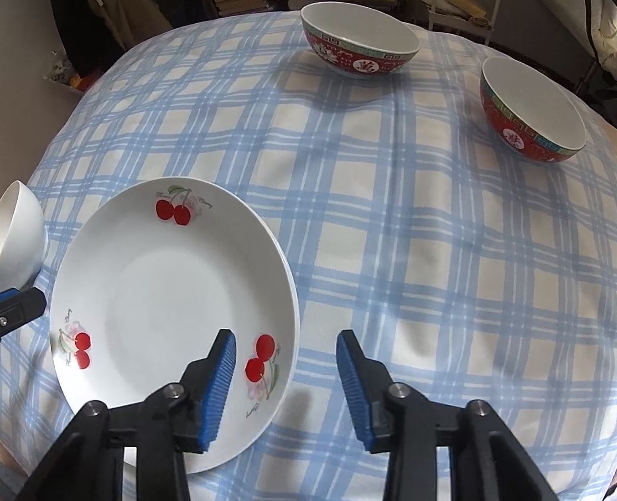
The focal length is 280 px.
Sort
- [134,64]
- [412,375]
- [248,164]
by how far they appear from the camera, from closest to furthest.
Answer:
[412,375]
[248,164]
[134,64]

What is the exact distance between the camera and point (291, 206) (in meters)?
0.186

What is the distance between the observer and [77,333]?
15.3 centimetres

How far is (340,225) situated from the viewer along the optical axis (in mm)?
178

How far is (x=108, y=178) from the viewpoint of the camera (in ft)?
0.690

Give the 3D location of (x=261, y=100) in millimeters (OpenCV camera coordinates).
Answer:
(-38, -131, 216)

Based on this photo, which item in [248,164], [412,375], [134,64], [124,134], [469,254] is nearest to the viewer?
[412,375]

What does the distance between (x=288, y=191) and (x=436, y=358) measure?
144 mm

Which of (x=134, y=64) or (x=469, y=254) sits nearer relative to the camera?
(x=469, y=254)

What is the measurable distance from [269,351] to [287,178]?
0.115 meters

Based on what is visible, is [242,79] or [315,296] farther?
[242,79]

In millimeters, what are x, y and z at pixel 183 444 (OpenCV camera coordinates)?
(-32, 52, 56)

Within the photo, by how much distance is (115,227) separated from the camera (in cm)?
17.5

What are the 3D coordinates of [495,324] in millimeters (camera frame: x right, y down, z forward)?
(124, 46, 151)

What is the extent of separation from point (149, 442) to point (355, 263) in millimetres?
145

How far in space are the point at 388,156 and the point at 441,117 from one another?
66 mm

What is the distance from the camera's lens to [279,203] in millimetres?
188

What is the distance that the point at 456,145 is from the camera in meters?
0.186

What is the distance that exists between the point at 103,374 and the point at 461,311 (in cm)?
25.0

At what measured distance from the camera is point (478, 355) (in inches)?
5.74

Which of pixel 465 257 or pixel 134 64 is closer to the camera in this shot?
pixel 465 257

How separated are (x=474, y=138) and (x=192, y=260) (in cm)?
24.2

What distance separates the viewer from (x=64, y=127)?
0.297 metres
